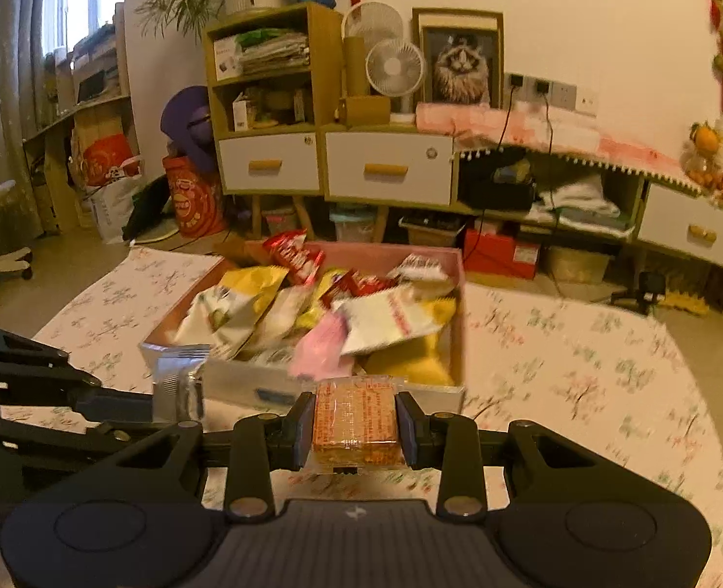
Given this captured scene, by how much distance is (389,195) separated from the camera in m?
1.018

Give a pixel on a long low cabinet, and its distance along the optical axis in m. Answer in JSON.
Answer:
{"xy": [387, 167], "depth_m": 0.975}

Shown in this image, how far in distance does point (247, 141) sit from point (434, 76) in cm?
63.7

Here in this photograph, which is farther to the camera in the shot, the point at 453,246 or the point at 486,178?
the point at 453,246

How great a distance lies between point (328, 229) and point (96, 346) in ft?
3.196

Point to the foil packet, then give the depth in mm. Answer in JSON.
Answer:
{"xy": [180, 380], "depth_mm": 167}

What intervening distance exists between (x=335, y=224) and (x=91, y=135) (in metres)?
1.382

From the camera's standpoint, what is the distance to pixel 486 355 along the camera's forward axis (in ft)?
0.982

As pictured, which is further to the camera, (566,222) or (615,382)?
(566,222)

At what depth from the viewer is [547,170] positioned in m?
0.889

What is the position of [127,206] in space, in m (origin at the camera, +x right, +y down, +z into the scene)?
(-1.065, -0.415, 1.377)

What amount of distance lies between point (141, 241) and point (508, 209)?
4.727 ft

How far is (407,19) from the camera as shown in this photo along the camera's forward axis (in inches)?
36.50

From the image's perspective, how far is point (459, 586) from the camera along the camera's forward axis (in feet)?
0.116

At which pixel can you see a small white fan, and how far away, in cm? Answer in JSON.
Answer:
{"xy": [394, 70], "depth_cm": 91.9}

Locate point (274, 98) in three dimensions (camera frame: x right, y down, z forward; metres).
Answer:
(-0.293, -0.674, 1.091)

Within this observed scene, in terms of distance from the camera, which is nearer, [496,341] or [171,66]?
[496,341]

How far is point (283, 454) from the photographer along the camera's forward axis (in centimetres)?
8.7

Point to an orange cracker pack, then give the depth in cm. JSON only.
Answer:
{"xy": [355, 416], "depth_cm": 13.2}

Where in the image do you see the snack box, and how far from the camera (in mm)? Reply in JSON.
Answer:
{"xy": [241, 382], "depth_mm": 240}

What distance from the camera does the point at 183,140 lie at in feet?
3.699

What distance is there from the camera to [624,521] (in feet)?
0.132
